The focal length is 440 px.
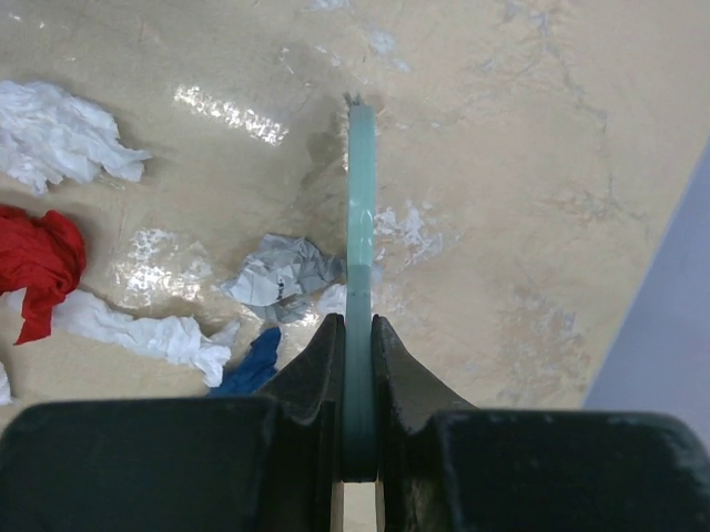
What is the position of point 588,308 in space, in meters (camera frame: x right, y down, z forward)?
(0.193, 0.031, 0.372)

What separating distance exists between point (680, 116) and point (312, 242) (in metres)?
0.313

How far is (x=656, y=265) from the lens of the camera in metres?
0.409

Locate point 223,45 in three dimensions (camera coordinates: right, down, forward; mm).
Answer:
(-78, -126, 240)

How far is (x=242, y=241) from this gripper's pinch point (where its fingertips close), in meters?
0.148

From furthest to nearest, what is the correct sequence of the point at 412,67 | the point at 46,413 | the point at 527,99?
the point at 527,99, the point at 412,67, the point at 46,413

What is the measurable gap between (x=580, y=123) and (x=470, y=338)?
0.593 feet

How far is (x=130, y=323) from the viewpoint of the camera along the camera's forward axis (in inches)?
10.44

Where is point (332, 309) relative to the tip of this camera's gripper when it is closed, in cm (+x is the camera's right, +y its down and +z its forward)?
(-2.0, 0.8, 15.2)

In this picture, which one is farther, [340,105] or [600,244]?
[600,244]

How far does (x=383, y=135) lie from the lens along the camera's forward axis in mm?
280

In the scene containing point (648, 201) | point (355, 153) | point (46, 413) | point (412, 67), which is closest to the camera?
point (46, 413)

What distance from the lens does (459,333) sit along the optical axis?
338mm

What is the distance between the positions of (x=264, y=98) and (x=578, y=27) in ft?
0.731

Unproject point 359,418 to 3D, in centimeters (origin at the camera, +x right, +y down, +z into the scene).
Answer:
(-0.1, 3.4, 10.3)

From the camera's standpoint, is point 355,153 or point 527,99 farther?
point 527,99

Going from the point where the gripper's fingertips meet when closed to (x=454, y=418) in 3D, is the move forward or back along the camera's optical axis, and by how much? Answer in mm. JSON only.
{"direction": "back", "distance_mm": 116}

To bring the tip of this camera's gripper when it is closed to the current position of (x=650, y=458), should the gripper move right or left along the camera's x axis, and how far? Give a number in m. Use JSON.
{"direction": "right", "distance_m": 0.022}

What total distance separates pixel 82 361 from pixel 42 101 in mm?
148

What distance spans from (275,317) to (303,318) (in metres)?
0.019

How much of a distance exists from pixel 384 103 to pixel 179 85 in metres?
0.120

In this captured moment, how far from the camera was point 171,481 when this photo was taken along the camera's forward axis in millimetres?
30

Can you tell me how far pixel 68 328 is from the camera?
25.6 cm

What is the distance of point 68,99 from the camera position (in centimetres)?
22.4

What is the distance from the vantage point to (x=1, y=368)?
0.808 feet

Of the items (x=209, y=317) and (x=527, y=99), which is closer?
(x=209, y=317)

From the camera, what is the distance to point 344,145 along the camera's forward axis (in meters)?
0.274
